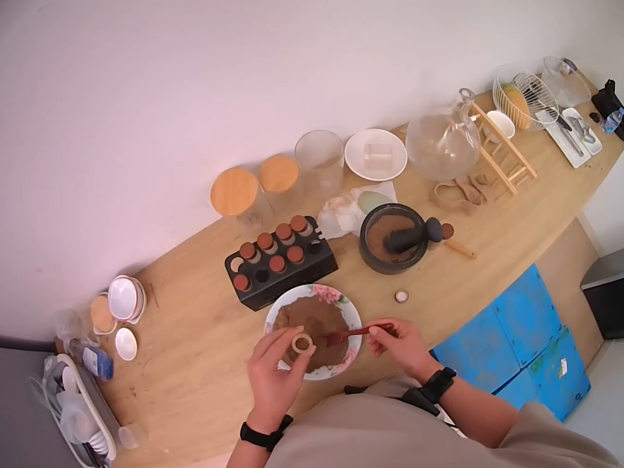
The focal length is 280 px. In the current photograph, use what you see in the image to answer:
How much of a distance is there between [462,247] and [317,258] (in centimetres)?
34.2

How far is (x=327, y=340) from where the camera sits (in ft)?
1.77

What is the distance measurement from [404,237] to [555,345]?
1.27m

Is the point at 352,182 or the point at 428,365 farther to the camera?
the point at 352,182

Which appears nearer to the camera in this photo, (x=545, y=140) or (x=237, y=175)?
(x=237, y=175)

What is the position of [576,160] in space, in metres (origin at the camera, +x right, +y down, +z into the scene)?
(0.907, -0.258, 0.630)

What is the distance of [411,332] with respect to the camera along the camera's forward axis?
1.489ft

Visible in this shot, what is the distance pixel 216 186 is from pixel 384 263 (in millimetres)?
365

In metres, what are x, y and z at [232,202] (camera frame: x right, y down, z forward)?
(-0.152, -0.060, 0.527)

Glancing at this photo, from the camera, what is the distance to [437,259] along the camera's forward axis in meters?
0.60

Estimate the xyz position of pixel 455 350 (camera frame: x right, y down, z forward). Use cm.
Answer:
(59.0, 49.7, 100.7)

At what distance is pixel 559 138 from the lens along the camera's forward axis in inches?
26.21

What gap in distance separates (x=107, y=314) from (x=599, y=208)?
2.39m

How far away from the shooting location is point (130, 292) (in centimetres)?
58.5

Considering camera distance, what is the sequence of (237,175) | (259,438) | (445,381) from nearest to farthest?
(259,438)
(445,381)
(237,175)

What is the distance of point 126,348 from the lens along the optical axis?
0.60 m

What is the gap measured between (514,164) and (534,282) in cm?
84.7

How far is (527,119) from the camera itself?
2.010ft

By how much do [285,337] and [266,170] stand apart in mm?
337

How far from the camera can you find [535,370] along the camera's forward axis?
0.95m

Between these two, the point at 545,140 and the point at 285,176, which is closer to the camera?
the point at 285,176

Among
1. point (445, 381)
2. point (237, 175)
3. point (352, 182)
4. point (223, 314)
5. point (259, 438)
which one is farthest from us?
point (352, 182)

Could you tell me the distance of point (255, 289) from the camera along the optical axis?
54.7 cm
